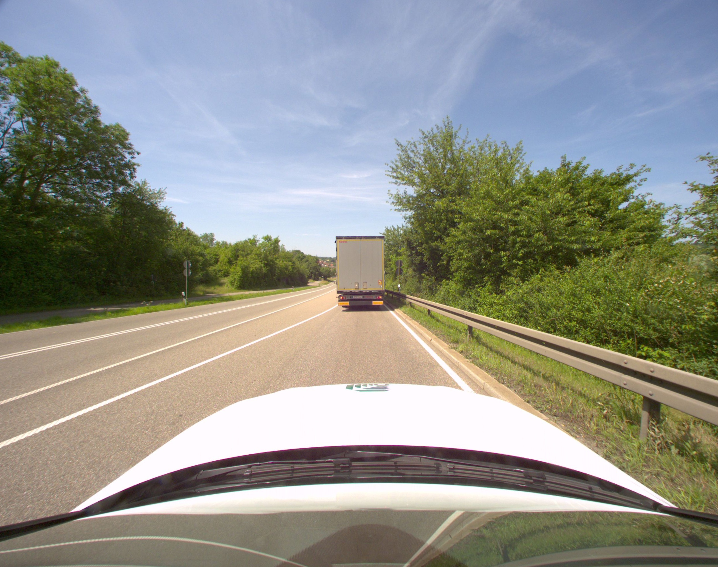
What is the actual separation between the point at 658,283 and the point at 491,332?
364 centimetres

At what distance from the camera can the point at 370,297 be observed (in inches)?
568

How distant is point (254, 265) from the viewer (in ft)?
185

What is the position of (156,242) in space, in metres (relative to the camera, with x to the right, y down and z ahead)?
(-18.36, -3.47, 23.70)

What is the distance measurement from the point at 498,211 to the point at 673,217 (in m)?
5.79

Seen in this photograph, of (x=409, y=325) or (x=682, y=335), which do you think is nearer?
(x=682, y=335)

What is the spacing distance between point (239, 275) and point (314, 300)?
2978 cm

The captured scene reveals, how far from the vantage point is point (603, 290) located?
5591mm

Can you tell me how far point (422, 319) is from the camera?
9738mm

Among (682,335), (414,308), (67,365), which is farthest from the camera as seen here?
(414,308)

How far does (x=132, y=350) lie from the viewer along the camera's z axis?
640 cm

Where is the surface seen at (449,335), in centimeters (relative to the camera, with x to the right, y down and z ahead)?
(224, 138, 700)

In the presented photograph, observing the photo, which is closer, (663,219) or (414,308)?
(663,219)

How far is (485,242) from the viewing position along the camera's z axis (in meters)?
12.5

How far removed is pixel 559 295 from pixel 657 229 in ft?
10.2

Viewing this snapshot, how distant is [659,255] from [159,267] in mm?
42851

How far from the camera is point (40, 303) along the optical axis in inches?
658

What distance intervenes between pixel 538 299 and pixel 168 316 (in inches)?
616

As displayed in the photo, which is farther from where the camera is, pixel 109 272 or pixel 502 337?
pixel 109 272

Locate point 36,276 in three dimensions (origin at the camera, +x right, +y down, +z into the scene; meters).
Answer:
(-20.62, -0.32, 16.92)

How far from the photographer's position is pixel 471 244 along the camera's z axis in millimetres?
12431

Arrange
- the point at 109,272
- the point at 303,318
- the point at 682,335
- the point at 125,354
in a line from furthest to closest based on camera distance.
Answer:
the point at 109,272 → the point at 303,318 → the point at 125,354 → the point at 682,335

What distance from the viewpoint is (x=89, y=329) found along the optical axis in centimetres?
961
